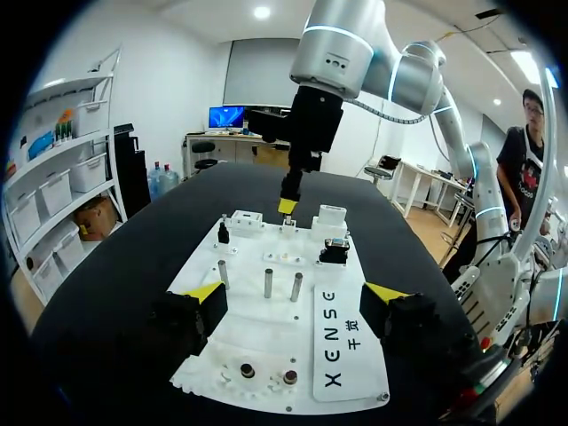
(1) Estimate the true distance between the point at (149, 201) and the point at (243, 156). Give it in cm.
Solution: 173 centimeters
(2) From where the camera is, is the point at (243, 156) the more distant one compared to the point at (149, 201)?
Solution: yes
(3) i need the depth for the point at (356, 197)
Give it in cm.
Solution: 57 centimeters
